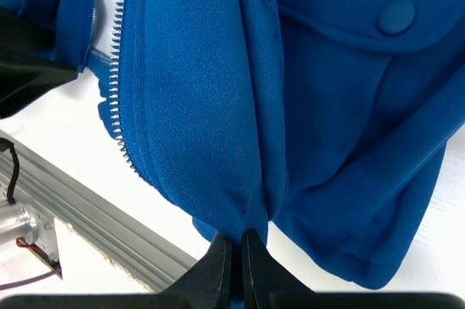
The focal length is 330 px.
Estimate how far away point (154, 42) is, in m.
0.116
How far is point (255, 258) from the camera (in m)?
0.104
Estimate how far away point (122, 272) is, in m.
0.419
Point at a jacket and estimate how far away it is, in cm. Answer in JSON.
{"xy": [348, 106], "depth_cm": 17.9}
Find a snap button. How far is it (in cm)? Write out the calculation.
Location: (397, 15)
Edge pixels: (379, 17), (413, 17)
Size in the image = 413 - 379 = 34 px
True size ≈ 1.4 cm
Depth = focal length × true size / size in the image = 330 × 1.4 / 34 = 13.6 cm
